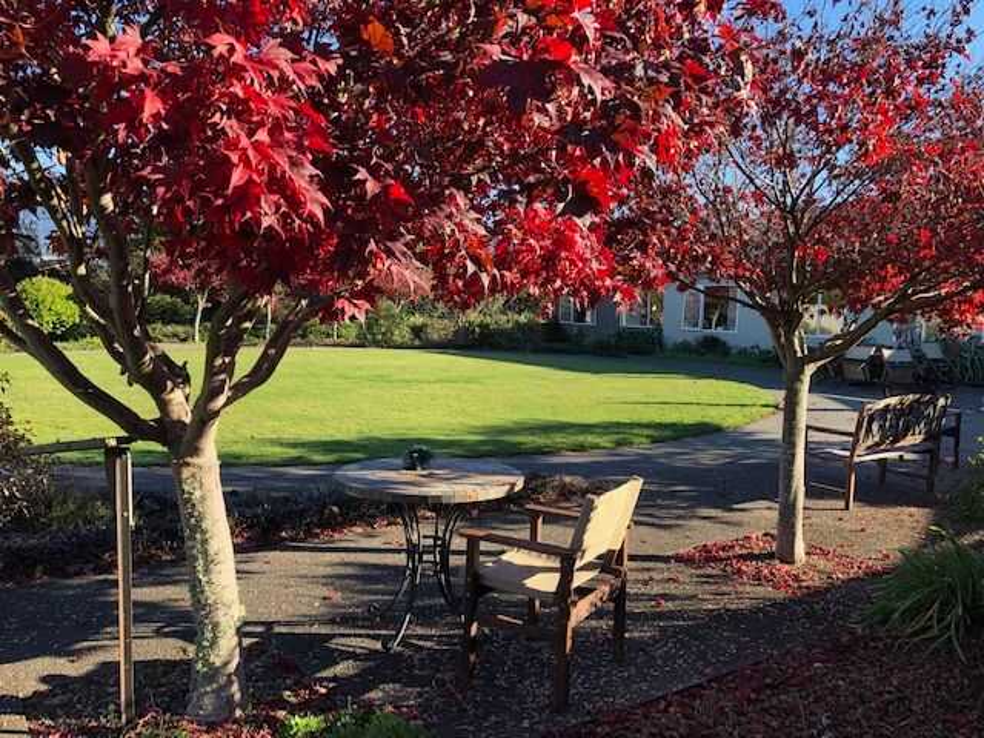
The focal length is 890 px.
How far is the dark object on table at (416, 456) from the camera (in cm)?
501.2
